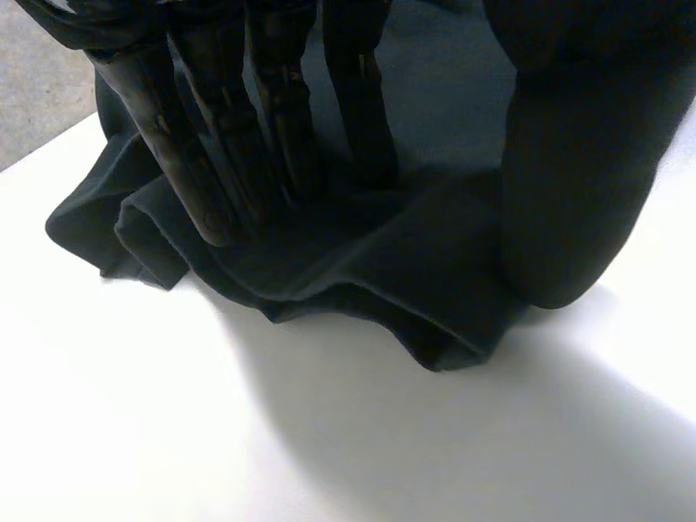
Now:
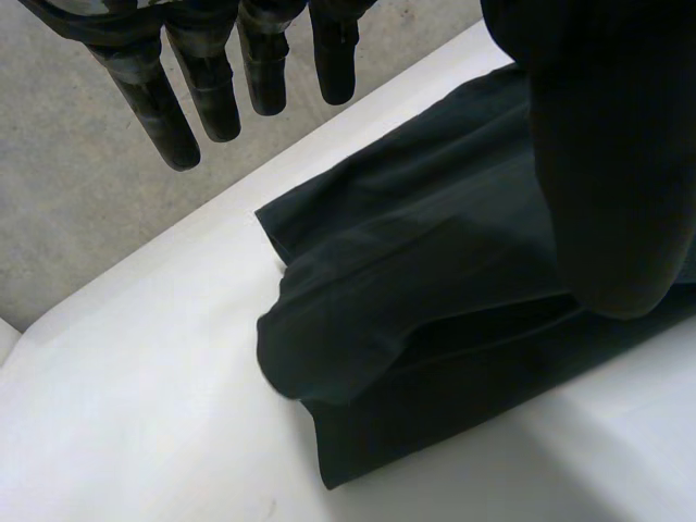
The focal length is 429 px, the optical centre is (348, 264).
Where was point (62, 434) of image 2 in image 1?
out of view
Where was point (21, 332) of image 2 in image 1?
out of view
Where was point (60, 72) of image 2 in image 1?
out of view
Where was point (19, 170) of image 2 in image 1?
out of view
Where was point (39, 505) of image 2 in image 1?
out of view
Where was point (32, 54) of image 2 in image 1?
out of view
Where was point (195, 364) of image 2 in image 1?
out of view
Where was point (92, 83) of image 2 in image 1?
out of view
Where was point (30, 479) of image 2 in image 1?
out of view
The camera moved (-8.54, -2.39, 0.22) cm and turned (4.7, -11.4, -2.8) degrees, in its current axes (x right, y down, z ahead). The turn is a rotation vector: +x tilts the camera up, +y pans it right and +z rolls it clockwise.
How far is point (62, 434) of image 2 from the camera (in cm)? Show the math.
Match in image 1: out of view, so can't triangulate
Depth ~ 31.9 cm
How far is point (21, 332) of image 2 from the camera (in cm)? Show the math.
Match in image 1: out of view, so can't triangulate
Depth ~ 63.7 cm
